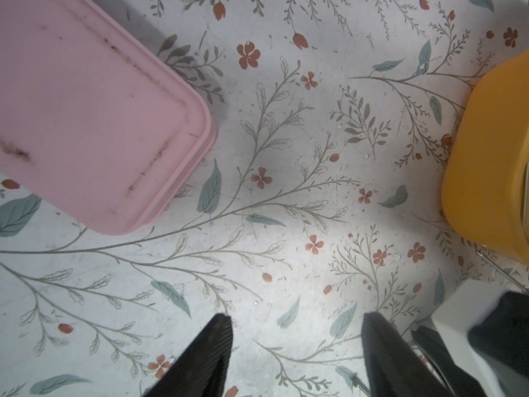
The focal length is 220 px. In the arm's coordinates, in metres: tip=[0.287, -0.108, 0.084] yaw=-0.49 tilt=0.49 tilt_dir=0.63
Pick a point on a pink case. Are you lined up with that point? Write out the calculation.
Pink case: pixel (95, 127)
Going straight down, the gripper lands at: (272, 267)
Gap right in the picture ≈ -0.093 m
Gap up in the picture ≈ 0.084 m
Picture right, in the arm's axes = (cos(yaw), sin(yaw)) = (cos(-0.49), sin(-0.49)) = (0.882, -0.471)
Picture up, in the arm's axes = (-sin(yaw), cos(yaw)) = (0.471, 0.882)
Move = gap right × picture right + gap up × picture up = -0.093 × (0.882, -0.471) + 0.084 × (0.471, 0.882) = (-0.042, 0.118) m
Goal = tip + move = (0.287, -0.108) + (-0.042, 0.118) = (0.245, 0.010) m
Distance to move = √((-0.042)² + 0.118²) = 0.125 m
Lined up (within 0.02 m)? 0.125 ≥ 0.02, so no
